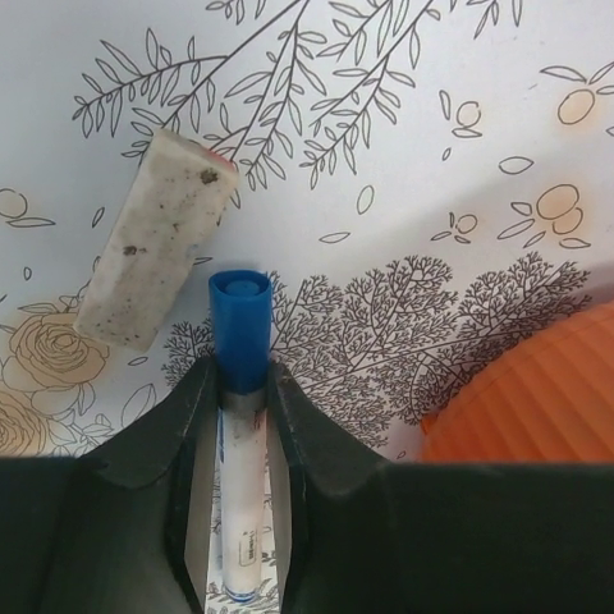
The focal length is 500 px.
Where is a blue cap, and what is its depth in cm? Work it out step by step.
Position in the image: (239, 293)
Endpoints: (240, 270), (240, 393)
Size in the image = 393 - 270 = 123 px
Actual size ≈ 3.4 cm
Distance from the camera = focal length × actual size / size in the image = 500 × 3.4 / 123 = 13.8 cm
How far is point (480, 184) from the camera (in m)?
0.127
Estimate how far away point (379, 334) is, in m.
0.150
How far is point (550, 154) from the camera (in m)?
0.124
